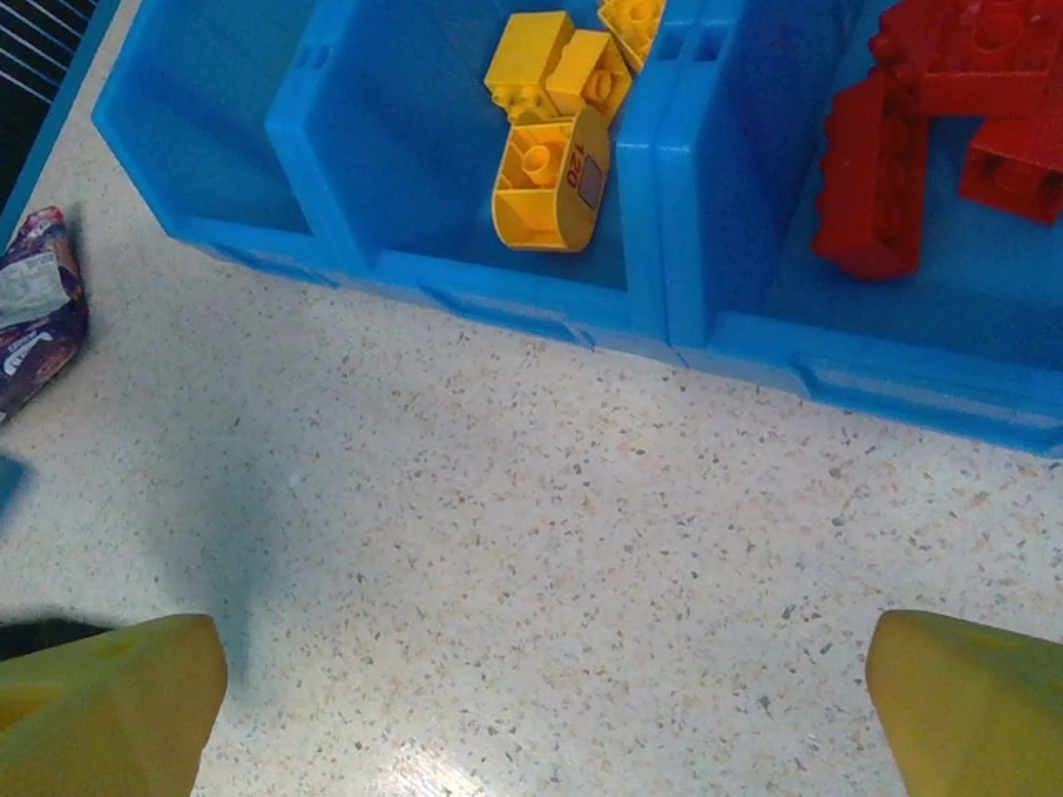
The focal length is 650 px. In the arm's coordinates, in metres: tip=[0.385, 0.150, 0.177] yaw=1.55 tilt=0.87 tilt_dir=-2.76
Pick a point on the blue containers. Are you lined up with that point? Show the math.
Blue containers: at (665, 314)
Spot straight below the gripper: (738, 628)
Offset right in the image ~ -0.001 m
Offset up in the image ~ 0.096 m
Image right, in the arm's axes = (cos(yaw), sin(yaw)) = (cos(1.55), sin(1.55)) = (0.021, 1.000)
Image up, in the arm's axes = (-sin(yaw), cos(yaw)) = (-1.000, 0.021)
Move = offset right * image right + offset up * image up = -0.001 * (0.021, 1.000) + 0.096 * (-1.000, 0.021) = (-0.096, 0.001) m
Goal = tip + move = (0.385, 0.150) + (-0.096, 0.001) = (0.289, 0.151) m
Distance to move = sqrt((-0.096)**2 + 0.001**2) = 0.096 m
Lined up (within 0.02 m)? 0.096 >= 0.02, so no
